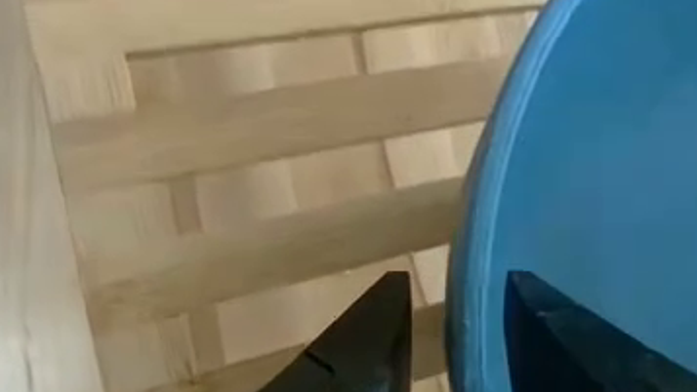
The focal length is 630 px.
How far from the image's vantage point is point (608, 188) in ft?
0.398

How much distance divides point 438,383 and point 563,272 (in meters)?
0.039

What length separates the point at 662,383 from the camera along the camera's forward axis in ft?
0.214

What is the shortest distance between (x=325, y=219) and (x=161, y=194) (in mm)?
33

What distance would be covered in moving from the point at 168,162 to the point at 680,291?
10.9 centimetres

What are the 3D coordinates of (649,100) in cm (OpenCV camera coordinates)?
(5.9, -1.9, 12.1)

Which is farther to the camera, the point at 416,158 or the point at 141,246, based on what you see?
the point at 416,158

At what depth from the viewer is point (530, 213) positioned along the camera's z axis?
113 mm

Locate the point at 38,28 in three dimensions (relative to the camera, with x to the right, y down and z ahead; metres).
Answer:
(-0.060, -0.033, 0.129)

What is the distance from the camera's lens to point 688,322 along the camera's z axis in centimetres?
12.8

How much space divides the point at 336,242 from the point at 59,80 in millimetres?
63

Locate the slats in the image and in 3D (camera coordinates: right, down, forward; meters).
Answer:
[219, 114], at (-0.026, -0.017, 0.135)

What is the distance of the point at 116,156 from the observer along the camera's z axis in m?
0.129

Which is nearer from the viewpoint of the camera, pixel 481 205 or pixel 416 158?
pixel 481 205

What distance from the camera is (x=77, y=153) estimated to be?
4.99 inches

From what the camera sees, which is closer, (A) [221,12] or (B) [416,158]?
(A) [221,12]

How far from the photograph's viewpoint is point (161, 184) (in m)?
0.130

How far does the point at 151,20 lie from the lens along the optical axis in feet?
0.444
